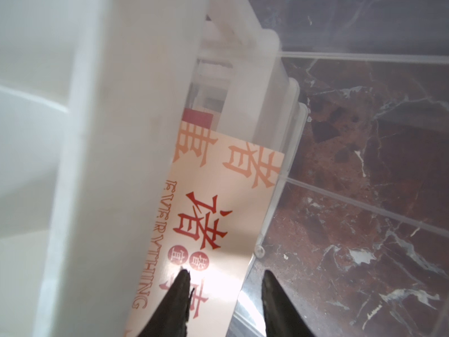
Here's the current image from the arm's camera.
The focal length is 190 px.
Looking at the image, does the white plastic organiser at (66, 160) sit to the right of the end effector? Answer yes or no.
No
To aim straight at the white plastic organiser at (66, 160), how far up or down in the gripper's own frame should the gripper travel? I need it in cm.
Up by 7.0 centimetres
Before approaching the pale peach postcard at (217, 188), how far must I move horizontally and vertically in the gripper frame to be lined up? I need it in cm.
Left by 0.4 centimetres; up by 3.1 centimetres
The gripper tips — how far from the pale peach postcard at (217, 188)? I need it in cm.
4.3 centimetres
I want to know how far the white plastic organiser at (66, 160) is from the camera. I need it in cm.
4.5 centimetres
